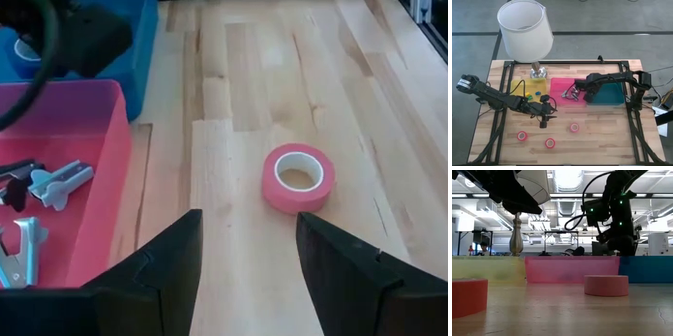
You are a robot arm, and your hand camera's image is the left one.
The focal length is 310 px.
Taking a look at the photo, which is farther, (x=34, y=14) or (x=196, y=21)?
(x=196, y=21)

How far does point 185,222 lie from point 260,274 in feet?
0.550

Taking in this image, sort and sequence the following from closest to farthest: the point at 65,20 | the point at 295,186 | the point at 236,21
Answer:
the point at 65,20 → the point at 295,186 → the point at 236,21

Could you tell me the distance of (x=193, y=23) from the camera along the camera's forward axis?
0.464 meters

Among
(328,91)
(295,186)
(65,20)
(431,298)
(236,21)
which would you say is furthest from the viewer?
(236,21)

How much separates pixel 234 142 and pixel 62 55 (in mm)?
171

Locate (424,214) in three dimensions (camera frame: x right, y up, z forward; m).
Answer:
(0.173, -0.040, 0.270)

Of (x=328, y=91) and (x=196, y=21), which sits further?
(x=196, y=21)

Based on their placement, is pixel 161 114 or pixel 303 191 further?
pixel 161 114

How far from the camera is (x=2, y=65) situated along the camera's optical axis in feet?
1.205

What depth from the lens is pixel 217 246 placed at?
0.259 metres

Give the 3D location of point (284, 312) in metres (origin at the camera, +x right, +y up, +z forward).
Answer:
(0.044, -0.105, 0.228)

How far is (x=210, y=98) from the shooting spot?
0.366m

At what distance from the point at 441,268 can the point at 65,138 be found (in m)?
0.366

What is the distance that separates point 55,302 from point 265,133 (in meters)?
0.305

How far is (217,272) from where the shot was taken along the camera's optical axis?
0.246 m

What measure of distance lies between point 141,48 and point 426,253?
13.40 inches

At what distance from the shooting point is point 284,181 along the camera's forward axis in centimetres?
29.2

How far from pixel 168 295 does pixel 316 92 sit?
34.2cm

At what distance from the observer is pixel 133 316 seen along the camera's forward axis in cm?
4.7

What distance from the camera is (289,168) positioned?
0.298 m

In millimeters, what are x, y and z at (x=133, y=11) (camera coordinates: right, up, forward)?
(-136, 235, 471)

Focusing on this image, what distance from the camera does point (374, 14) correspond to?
462mm
